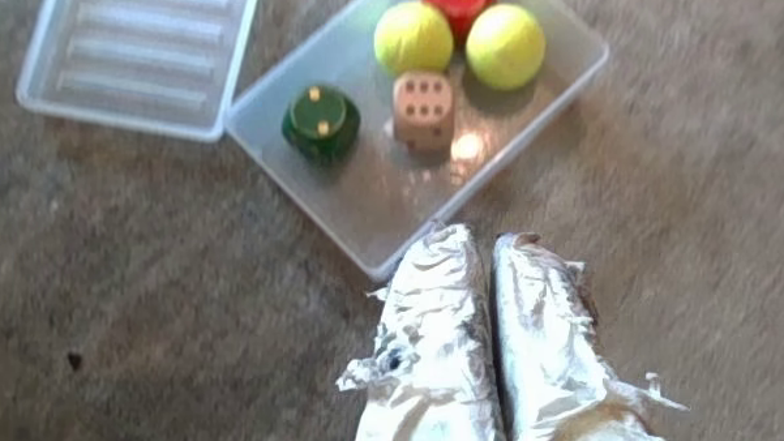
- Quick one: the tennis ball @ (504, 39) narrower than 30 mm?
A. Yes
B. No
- B. No
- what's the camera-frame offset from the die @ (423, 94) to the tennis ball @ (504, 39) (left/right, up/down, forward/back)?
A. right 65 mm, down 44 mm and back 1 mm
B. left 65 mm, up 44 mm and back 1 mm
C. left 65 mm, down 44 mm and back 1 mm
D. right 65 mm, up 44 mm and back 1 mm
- D. right 65 mm, up 44 mm and back 1 mm
